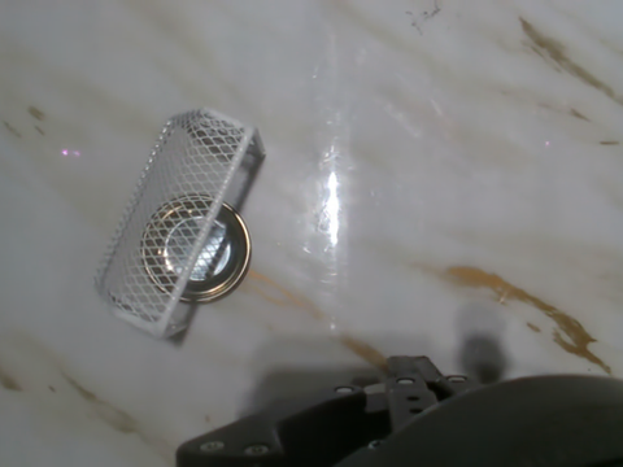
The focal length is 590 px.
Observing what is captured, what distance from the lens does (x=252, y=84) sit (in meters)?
0.353

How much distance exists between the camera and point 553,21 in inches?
14.15

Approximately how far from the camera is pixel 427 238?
0.346 m

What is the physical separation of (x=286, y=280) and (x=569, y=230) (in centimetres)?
16.9

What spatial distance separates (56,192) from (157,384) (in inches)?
4.98

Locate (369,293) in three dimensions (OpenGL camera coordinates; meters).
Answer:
(0.034, -0.035, -0.342)

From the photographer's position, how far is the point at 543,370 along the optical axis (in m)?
0.340

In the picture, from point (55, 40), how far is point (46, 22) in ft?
0.042

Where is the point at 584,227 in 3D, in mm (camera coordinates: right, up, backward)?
(161, 3, -348)

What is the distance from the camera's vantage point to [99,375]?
335 mm

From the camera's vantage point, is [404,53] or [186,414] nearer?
[186,414]

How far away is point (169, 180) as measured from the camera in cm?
34.3

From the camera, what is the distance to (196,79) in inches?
13.87

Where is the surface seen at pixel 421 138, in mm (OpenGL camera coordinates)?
(66, 57, -351)

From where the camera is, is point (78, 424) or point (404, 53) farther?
point (404, 53)

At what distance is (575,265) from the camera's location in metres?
0.346

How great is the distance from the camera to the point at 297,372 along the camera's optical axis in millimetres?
337

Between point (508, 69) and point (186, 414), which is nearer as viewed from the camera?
point (186, 414)

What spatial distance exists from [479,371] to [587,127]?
0.521 ft

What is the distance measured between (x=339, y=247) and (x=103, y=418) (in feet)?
0.545
